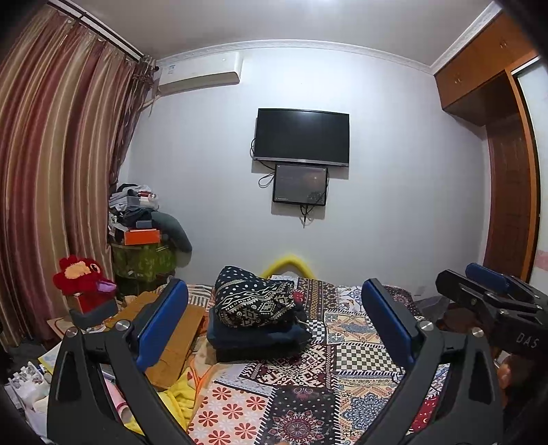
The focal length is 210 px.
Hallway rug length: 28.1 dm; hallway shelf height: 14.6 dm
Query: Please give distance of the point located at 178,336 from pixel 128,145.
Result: Roughly 1.90m
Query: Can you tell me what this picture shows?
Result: It shows a bedroom with a patterned bed cover, folded bedding, long striped curtains, two dark screens on a white wall and an air conditioner, seen between black and blue gripper jaws.
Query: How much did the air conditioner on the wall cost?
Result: I can't tell its price from the photo.
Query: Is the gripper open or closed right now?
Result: The gripper is open.
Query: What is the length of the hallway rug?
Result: The hallway rug is 28.1 dm long.
